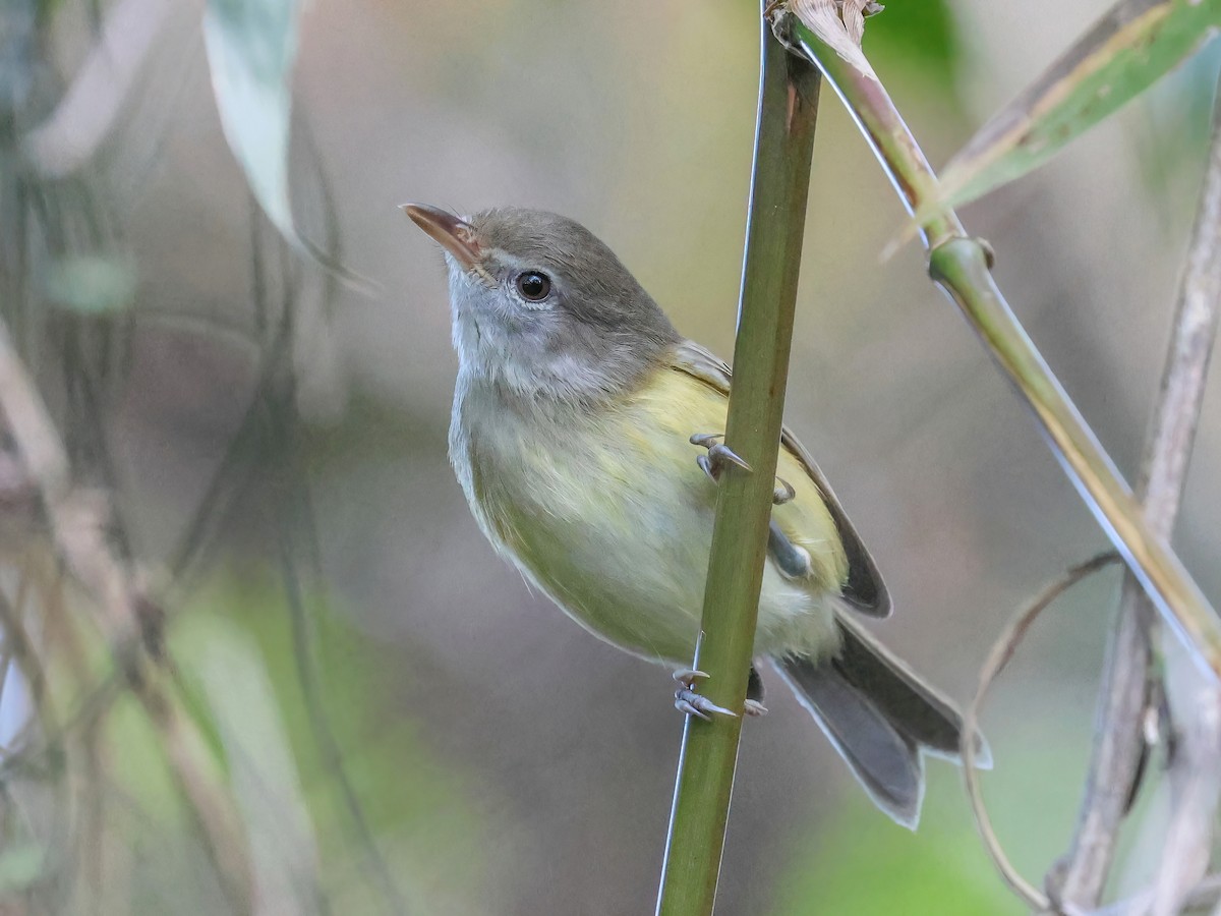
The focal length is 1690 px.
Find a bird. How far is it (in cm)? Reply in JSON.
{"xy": [642, 493], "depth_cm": 22.1}
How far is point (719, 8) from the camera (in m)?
0.25
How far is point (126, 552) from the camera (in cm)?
25.1
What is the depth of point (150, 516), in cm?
25.2
